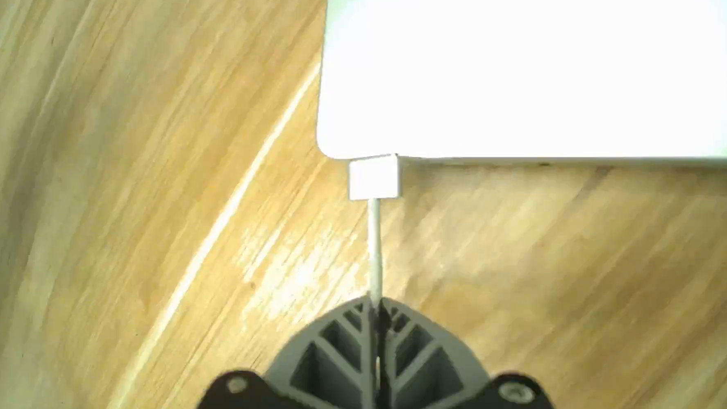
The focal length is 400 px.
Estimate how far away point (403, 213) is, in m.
0.140
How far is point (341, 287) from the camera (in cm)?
14.8
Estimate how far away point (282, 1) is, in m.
0.170
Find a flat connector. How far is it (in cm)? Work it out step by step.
Pixel: (375, 177)
Endpoints: (372, 157), (375, 198)
Span in the image = √((375 - 372)² + (198 - 157)²) = 41 px
Real span ≈ 1.3 cm
Depth = focal length × real span / span in the image = 400 × 1.3 / 41 = 12.7 cm
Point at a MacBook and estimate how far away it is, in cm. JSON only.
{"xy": [564, 26], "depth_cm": 10.8}
